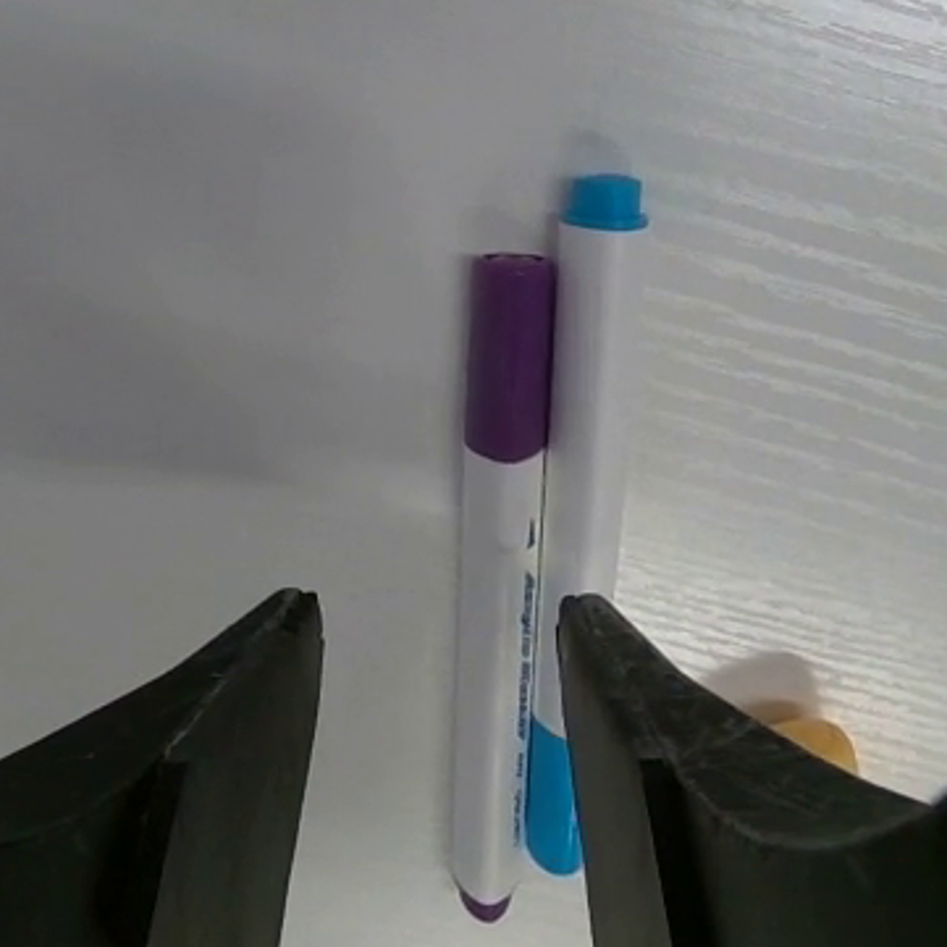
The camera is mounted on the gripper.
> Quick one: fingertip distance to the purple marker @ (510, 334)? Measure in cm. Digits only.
4.2
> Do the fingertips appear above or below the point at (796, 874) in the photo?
above
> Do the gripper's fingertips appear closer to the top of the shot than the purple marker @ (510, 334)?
no
